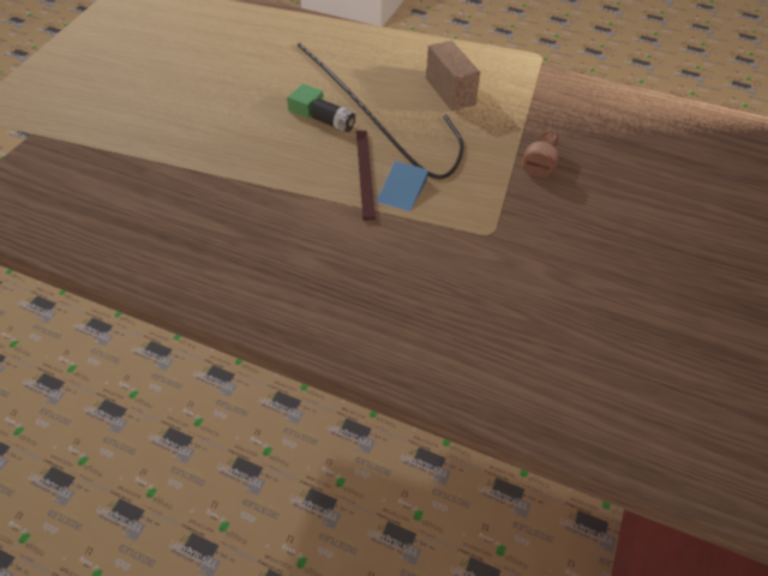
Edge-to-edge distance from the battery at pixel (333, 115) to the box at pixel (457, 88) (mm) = 121
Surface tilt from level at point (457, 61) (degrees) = 0
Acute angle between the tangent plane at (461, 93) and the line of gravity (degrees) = 0
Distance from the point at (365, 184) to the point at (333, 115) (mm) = 112
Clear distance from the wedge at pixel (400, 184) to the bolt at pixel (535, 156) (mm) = 108
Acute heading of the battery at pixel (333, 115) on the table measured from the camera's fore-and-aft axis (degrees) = 59
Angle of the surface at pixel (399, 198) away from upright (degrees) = 74
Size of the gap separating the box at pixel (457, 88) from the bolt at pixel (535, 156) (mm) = 107
